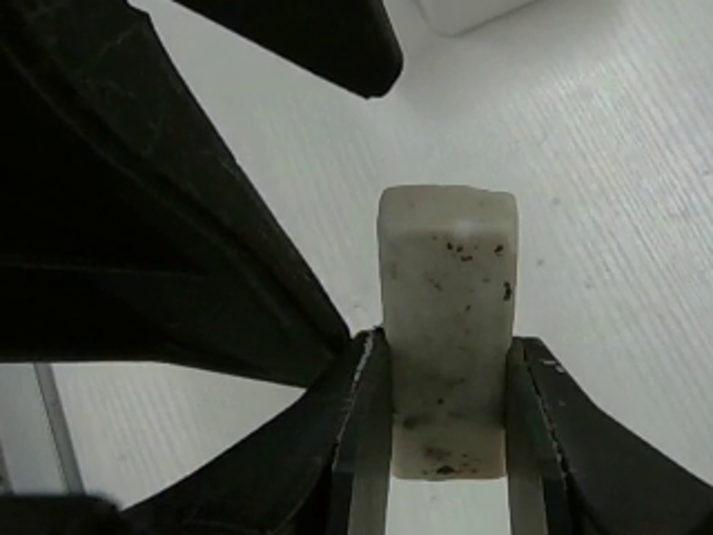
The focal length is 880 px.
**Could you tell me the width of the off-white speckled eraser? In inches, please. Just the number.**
0.8

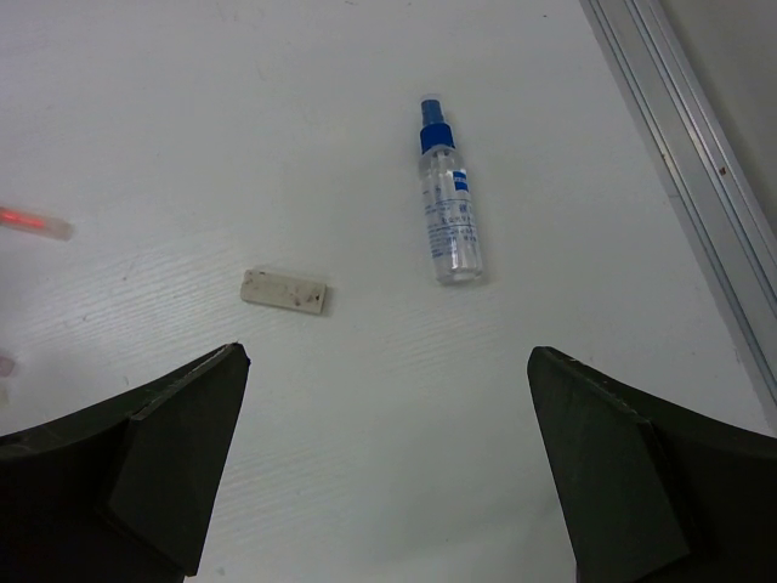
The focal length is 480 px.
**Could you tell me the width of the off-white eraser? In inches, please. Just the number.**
0.9

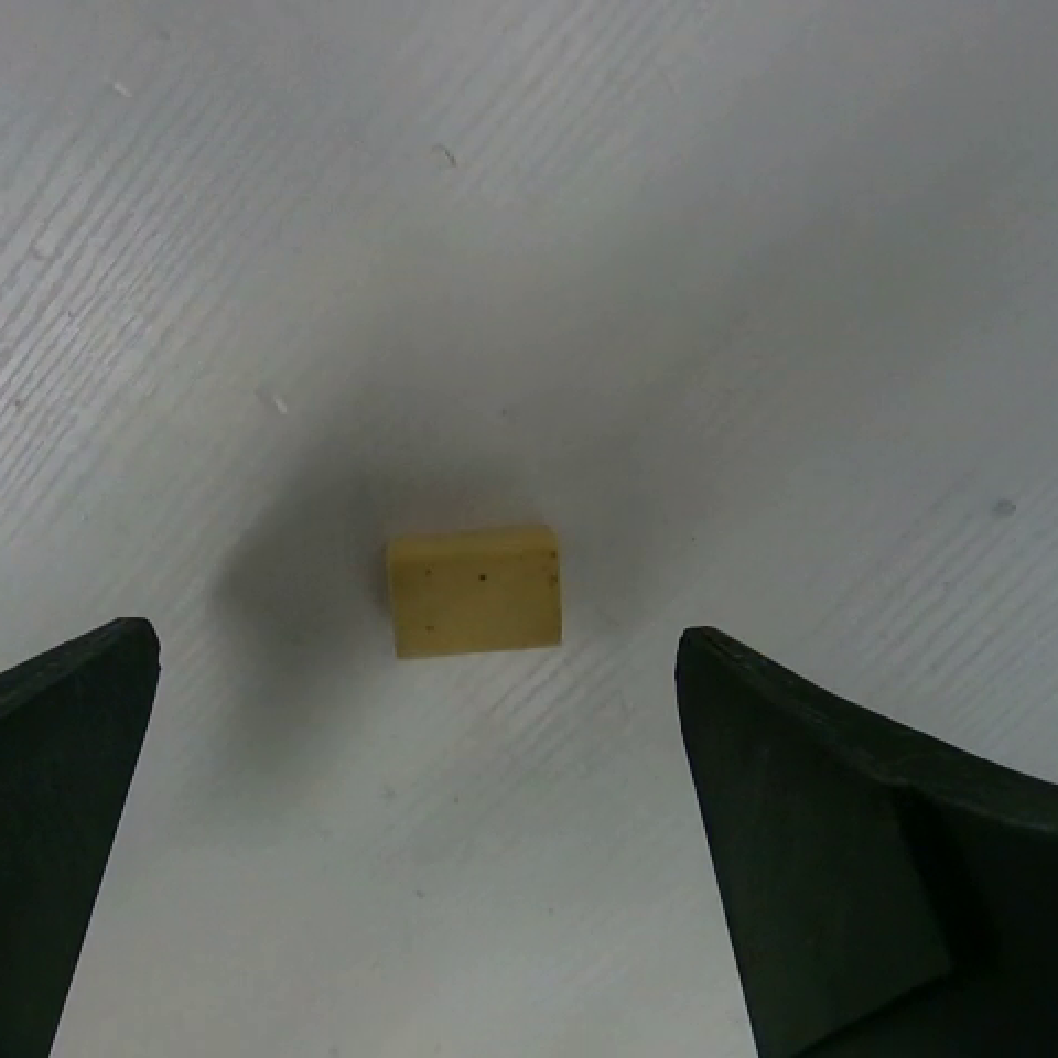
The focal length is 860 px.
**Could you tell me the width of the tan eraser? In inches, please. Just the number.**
0.9

